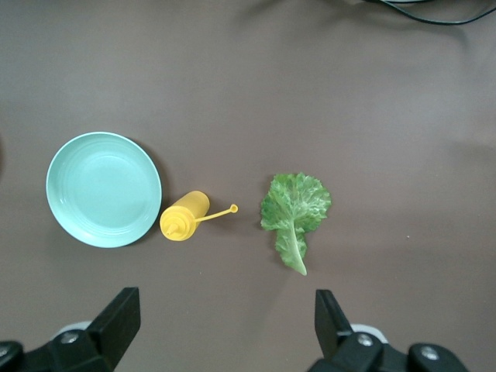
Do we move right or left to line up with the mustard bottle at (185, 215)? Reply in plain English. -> Going by the photo, left.
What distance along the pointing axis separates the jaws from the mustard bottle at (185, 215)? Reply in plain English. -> Looks like 227 mm.
